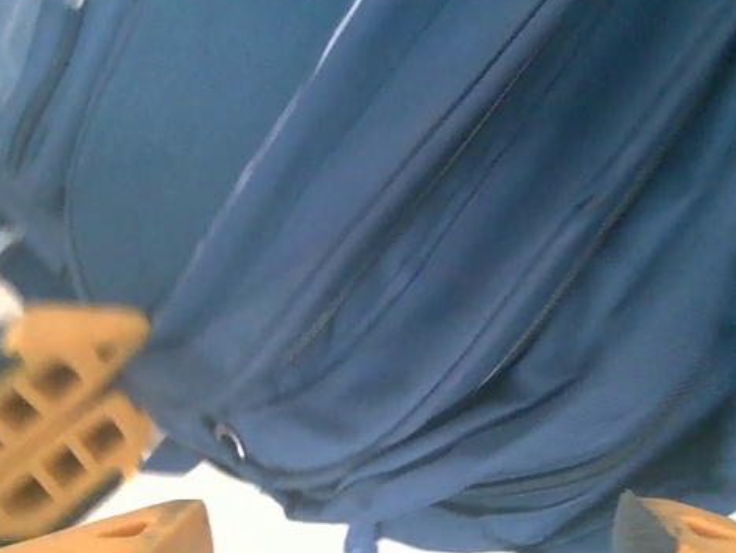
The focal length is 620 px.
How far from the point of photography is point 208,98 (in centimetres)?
21.1

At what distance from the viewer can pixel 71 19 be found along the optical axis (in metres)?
0.252

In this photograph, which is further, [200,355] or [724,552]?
[200,355]

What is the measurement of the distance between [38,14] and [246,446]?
19.6 cm

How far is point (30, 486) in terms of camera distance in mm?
176

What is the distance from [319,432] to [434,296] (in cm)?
5.5

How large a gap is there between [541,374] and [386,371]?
4.3 cm

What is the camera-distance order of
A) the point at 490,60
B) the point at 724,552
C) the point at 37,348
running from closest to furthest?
the point at 724,552
the point at 490,60
the point at 37,348

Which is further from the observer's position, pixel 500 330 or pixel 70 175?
pixel 70 175

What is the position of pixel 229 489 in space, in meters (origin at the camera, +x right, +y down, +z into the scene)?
(-0.074, 0.115, 0.335)

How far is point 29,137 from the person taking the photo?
27.8 cm

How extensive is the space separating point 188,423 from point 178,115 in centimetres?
10.4

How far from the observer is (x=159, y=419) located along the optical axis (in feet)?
0.637

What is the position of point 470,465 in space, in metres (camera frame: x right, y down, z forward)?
(0.030, 0.055, 0.175)

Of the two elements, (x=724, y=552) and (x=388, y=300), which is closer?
(x=724, y=552)

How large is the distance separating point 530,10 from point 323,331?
9.7 centimetres

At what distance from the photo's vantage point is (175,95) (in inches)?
8.63

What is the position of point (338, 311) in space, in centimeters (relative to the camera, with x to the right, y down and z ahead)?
(-0.8, 1.0, 17.3)

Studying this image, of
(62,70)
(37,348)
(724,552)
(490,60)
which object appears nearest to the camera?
(724,552)

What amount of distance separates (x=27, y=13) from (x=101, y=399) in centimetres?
17.4

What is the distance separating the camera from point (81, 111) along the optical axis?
254 mm

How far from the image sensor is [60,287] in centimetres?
29.3

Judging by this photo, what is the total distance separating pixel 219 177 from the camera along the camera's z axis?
0.696ft
